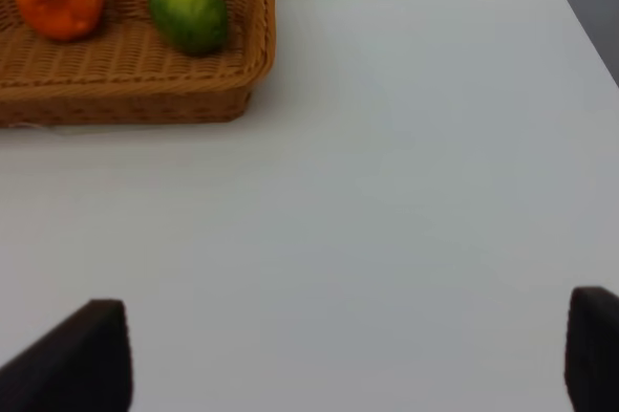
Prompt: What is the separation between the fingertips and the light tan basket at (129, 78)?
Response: Close to 40.2 centimeters.

